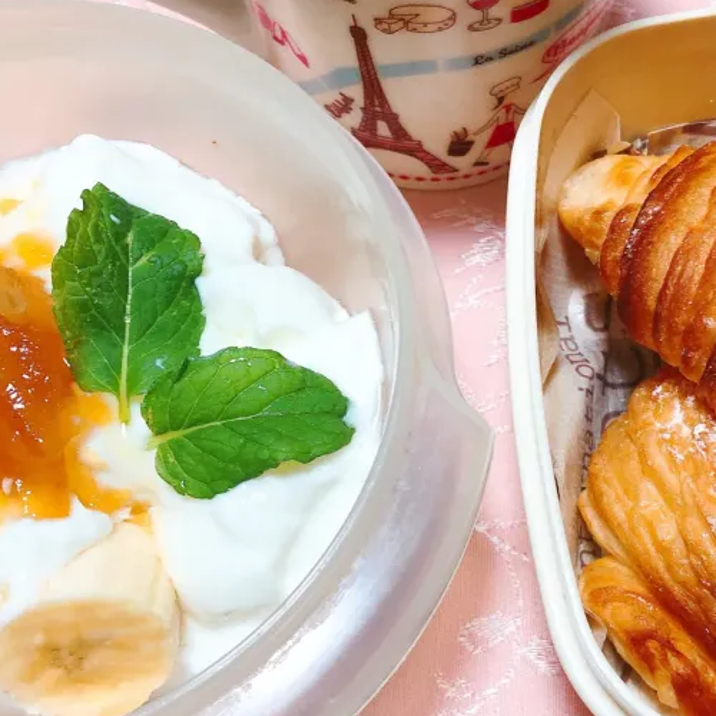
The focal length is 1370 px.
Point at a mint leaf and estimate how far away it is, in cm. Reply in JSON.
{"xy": [125, 297], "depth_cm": 24.9}
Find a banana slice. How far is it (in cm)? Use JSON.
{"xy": [90, 635], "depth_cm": 23.7}
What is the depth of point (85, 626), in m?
0.235
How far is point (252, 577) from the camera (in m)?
0.244
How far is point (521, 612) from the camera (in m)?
0.272
